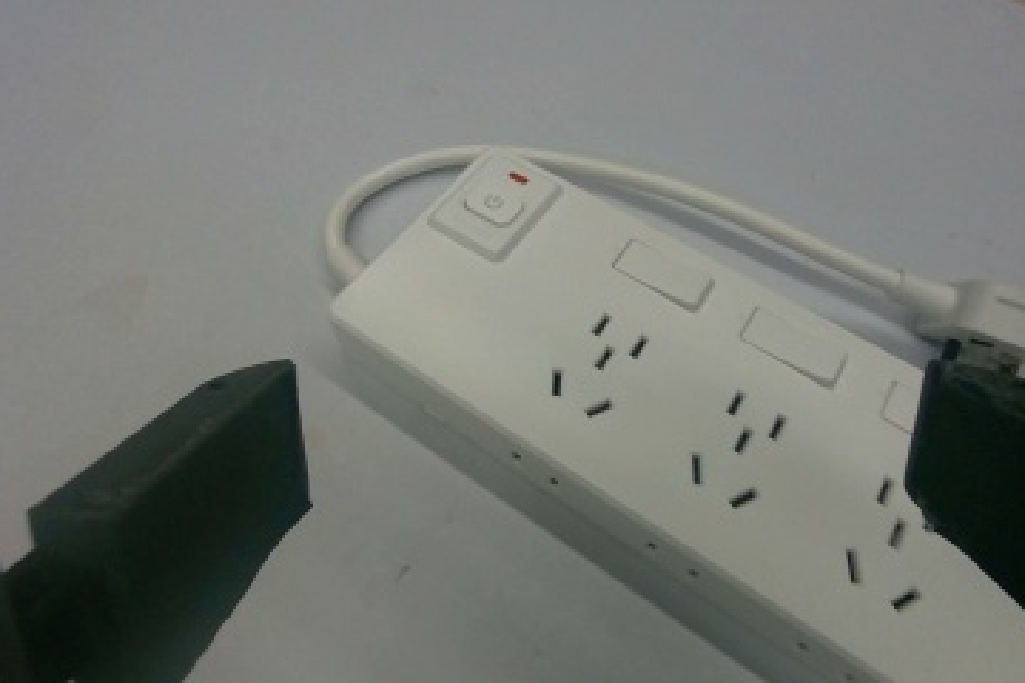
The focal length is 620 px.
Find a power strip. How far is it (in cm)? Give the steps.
Position in the image: (690, 411)
Edge pixels: (649, 568), (836, 327)
Apparent span = sqrt((836 - 649)**2 + (568 - 327)**2) = 305 px
Actual span ~ 8.9 cm
Depth = focal length * actual span / apparent span = 620 * 8.9 / 305 = 18.1 cm
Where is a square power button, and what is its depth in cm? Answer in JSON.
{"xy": [491, 212], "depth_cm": 19.8}
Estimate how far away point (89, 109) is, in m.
0.249
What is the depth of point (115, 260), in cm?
21.5
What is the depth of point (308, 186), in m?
0.235
